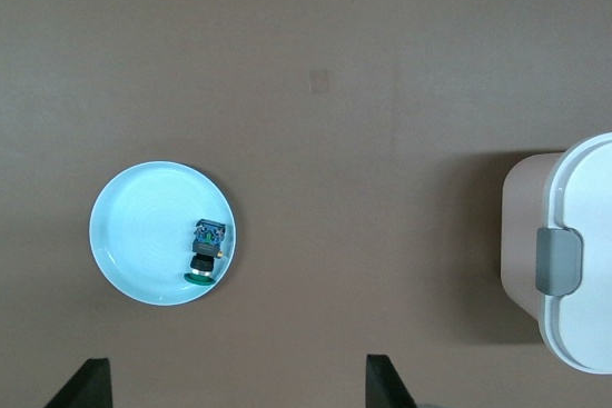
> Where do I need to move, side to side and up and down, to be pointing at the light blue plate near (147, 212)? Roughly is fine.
146mm to the left and 13mm up.
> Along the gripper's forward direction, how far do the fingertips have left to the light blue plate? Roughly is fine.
393mm from the fingertips.
